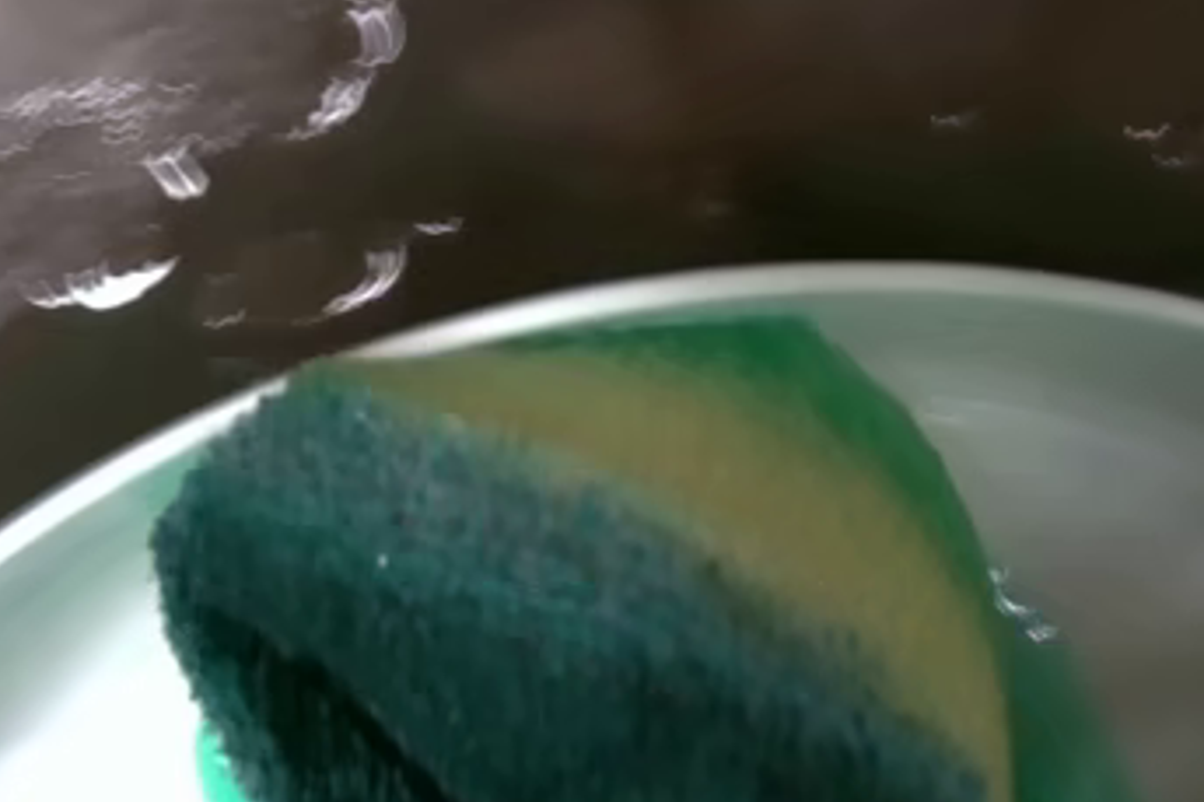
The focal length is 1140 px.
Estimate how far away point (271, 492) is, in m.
0.071
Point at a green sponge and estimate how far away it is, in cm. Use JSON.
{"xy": [645, 719], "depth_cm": 6.7}
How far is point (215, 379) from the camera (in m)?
0.088
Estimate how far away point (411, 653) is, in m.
0.068
